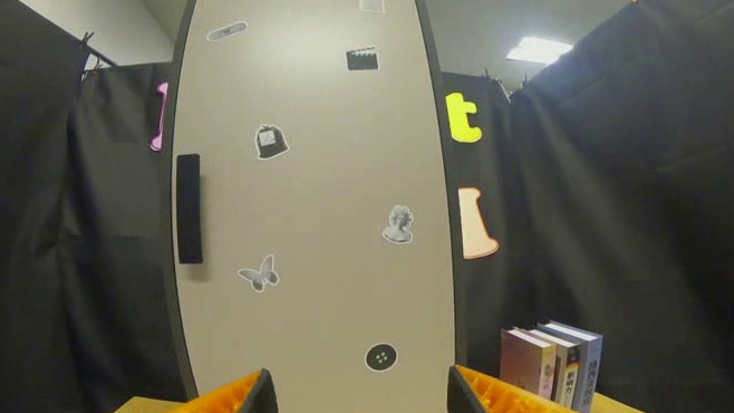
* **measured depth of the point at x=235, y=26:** 40 cm
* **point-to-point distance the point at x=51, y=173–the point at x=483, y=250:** 162 cm
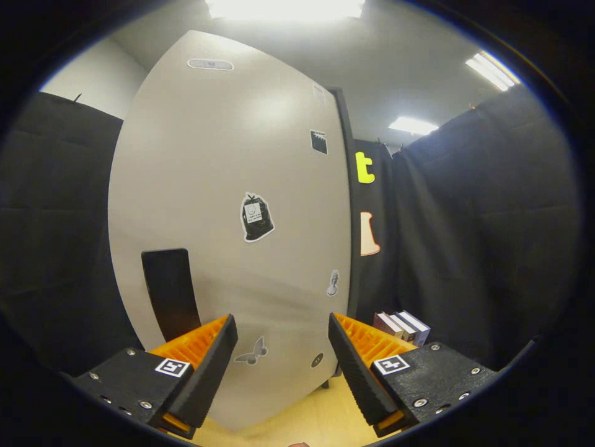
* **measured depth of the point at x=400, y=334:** 46 cm
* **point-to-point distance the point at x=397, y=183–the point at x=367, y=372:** 149 cm
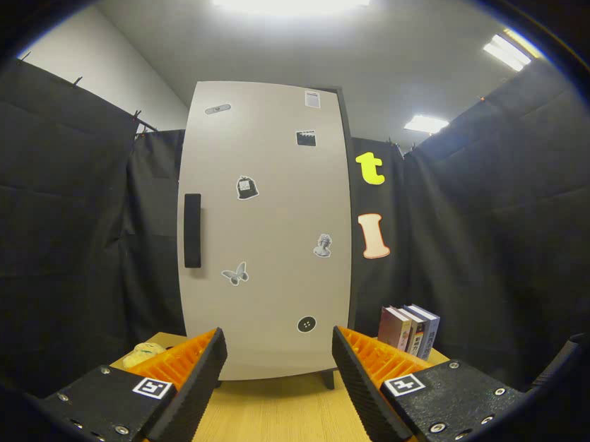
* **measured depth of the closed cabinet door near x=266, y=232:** 41 cm
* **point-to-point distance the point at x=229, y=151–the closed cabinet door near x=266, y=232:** 19 cm
